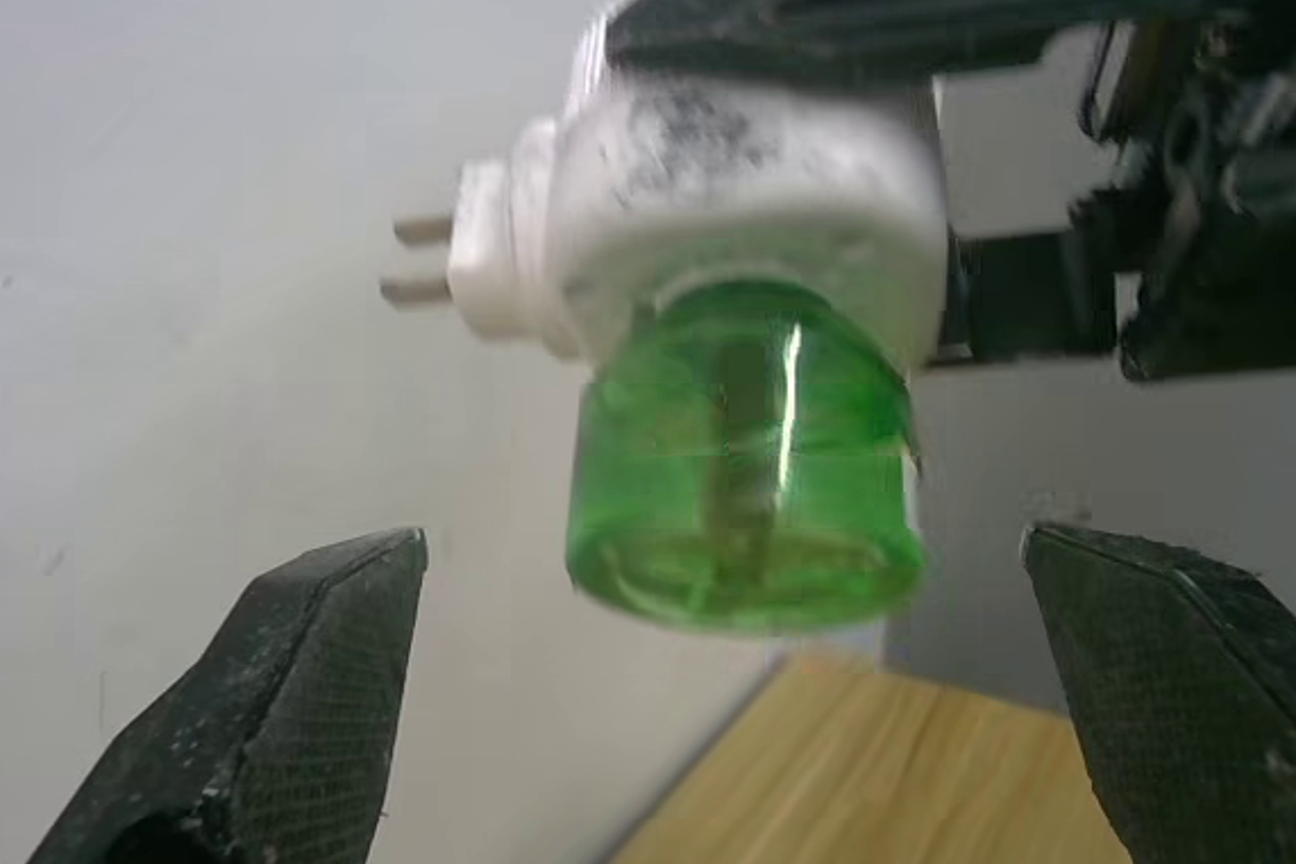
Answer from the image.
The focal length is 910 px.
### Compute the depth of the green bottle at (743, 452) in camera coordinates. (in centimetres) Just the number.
9.0

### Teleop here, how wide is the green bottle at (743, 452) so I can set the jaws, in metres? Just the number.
0.036

